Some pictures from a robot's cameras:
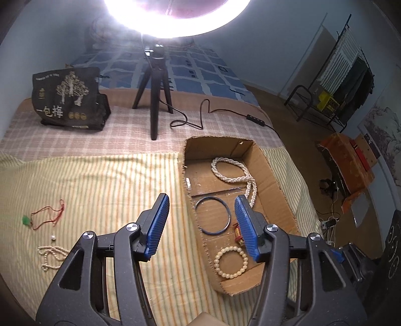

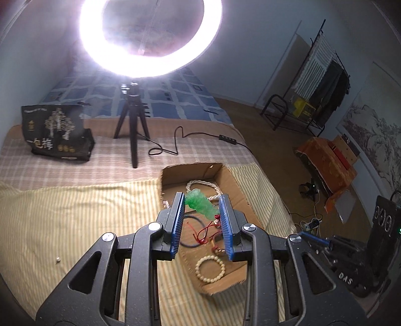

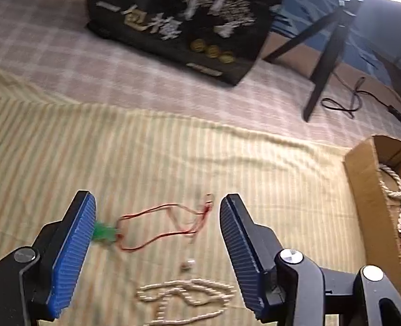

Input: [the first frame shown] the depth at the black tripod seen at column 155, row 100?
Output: 0.299 meters.
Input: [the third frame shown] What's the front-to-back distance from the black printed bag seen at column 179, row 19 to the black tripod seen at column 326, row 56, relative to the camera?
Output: 0.060 meters.
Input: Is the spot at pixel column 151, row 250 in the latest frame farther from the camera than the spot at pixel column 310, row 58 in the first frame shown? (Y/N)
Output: N.
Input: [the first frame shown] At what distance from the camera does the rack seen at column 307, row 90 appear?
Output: 1.356 meters.
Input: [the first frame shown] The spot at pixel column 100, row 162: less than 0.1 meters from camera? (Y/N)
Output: N.
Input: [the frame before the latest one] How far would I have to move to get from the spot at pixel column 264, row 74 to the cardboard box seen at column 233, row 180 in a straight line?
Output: 1.971 meters.
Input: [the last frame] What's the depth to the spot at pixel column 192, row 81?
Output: 0.376 meters.
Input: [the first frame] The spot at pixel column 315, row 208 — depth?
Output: 0.810 meters.
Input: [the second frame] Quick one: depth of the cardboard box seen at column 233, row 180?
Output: 0.362 meters.
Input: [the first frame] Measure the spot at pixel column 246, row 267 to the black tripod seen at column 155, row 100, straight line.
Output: 0.364 meters.
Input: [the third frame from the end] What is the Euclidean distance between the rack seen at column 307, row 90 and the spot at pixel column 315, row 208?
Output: 1.334 meters.
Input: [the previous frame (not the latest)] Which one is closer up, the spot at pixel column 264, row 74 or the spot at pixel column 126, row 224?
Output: The spot at pixel column 126, row 224.
